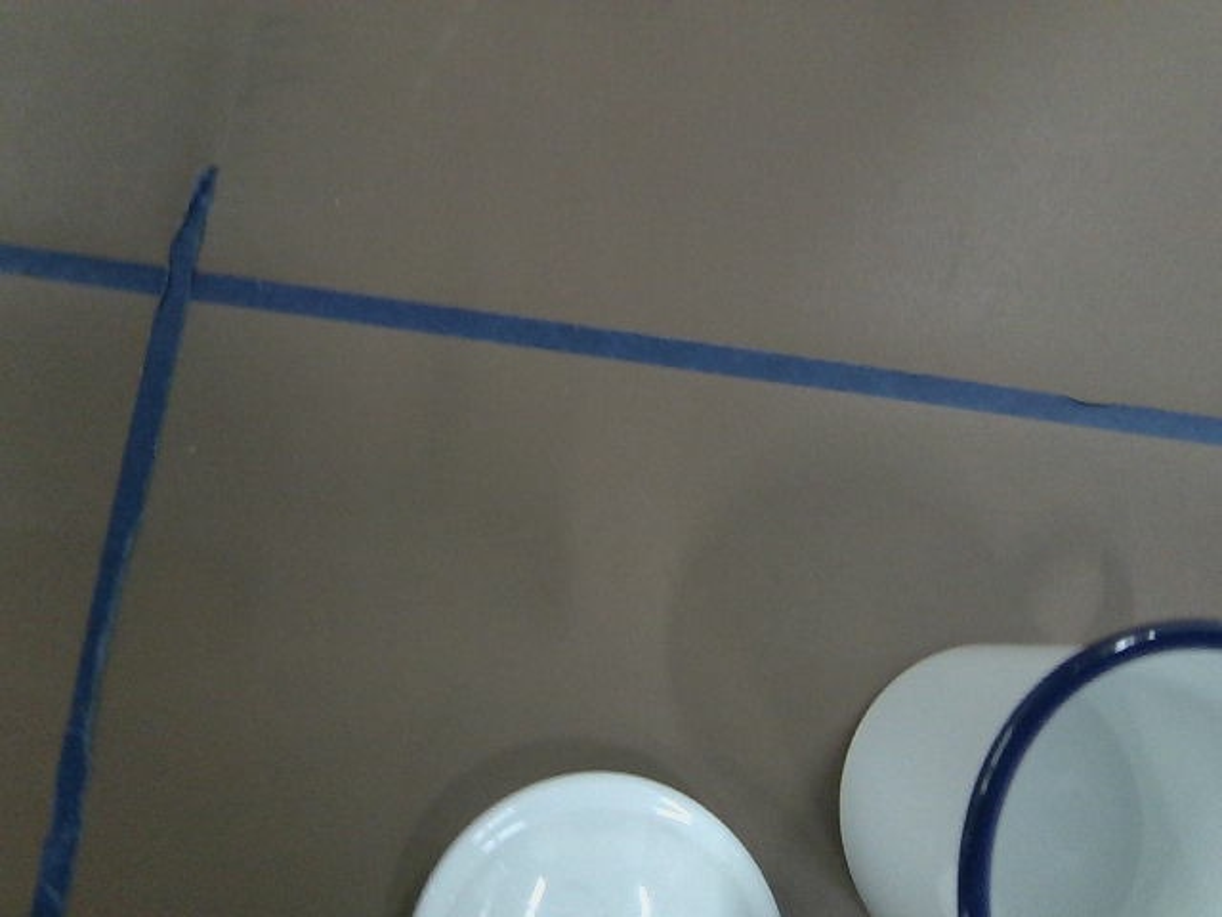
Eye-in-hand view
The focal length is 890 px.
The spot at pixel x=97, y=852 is 0.0 in above the tabletop.
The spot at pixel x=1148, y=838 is 0.7 in above the tabletop.
